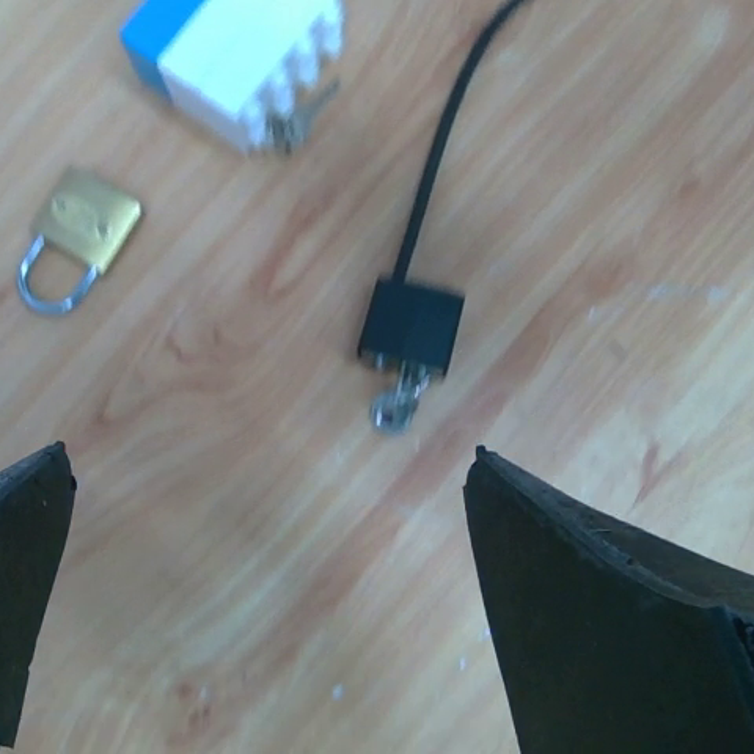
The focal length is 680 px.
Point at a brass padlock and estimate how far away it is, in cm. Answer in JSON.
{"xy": [85, 220], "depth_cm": 26.9}
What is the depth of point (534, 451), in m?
0.257
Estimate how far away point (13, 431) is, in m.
0.275
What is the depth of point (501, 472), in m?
0.128
